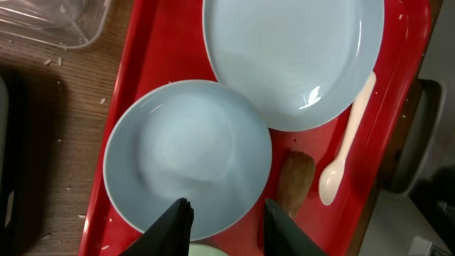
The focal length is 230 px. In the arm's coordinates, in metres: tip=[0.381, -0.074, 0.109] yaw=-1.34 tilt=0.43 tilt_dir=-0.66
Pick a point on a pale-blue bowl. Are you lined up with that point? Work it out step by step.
Pale-blue bowl: pixel (178, 156)
Spot straight below the gripper: (182, 143)
Error right in the picture ≈ -0.004 m
Error up in the picture ≈ -0.012 m
Picture right, in the arm's axes = (cos(yaw), sin(yaw)) = (cos(-1.34), sin(-1.34)) = (0.229, -0.973)
Picture up, in the arm's axes = (-sin(yaw), cos(yaw)) = (0.973, 0.229)
Move = error right · picture right + error up · picture up = -0.004 · (0.229, -0.973) + (-0.012) · (0.973, 0.229) = (-0.013, 0.001) m
New position = tip + move = (0.381, -0.074) + (-0.013, 0.001) = (0.368, -0.073) m
Length of the move = √((-0.013)² + 0.001²) = 0.013 m
Lined up (within 0.02 m)? 0.013 < 0.02, so yes
